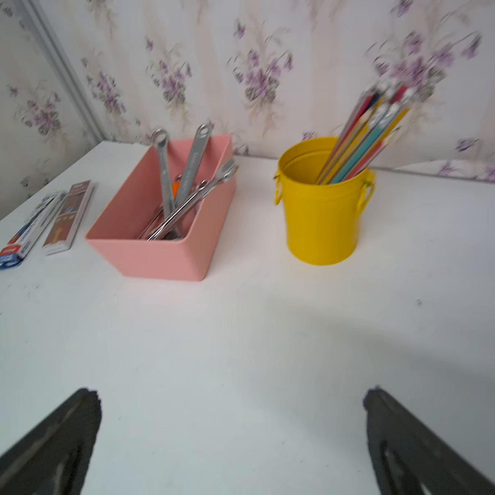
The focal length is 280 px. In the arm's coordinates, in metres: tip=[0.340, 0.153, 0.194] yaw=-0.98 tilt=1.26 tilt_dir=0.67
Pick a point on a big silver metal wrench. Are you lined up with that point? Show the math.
Big silver metal wrench: at (190, 172)
Spot straight below the gripper: (276, 486)
Offset right in the picture ≈ -0.087 m
Offset up in the picture ≈ 0.378 m
Picture right, in the arm's axes = (cos(yaw), sin(yaw)) = (cos(-0.98), sin(-0.98)) = (0.557, -0.830)
Picture up, in the arm's axes = (-sin(yaw), cos(yaw)) = (0.830, 0.557)
Move = offset right * picture right + offset up * picture up = -0.087 * (0.557, -0.830) + 0.378 * (0.830, 0.557) = (0.265, 0.283) m
Target = tip + move = (0.340, 0.153) + (0.265, 0.283) = (0.605, 0.436) m
Distance to move = sqrt(0.265^2 + 0.283^2) = 0.388 m
Lined up (within 0.02 m)? 0.388 >= 0.02, so no
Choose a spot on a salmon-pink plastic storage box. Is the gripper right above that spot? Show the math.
Salmon-pink plastic storage box: at (177, 260)
Spot straight below the gripper: (276, 486)
Offset right in the picture ≈ -0.096 m
Offset up in the picture ≈ 0.210 m
Picture right, in the arm's axes = (cos(yaw), sin(yaw)) = (cos(-0.98), sin(-0.98)) = (0.557, -0.830)
Picture up, in the arm's axes = (-sin(yaw), cos(yaw)) = (0.830, 0.557)
Move = offset right * picture right + offset up * picture up = -0.096 * (0.557, -0.830) + 0.210 * (0.830, 0.557) = (0.121, 0.197) m
Target = tip + move = (0.340, 0.153) + (0.121, 0.197) = (0.461, 0.350) m
Distance to move = sqrt(0.121^2 + 0.197^2) = 0.231 m
Lined up (within 0.02 m)? 0.231 >= 0.02, so no
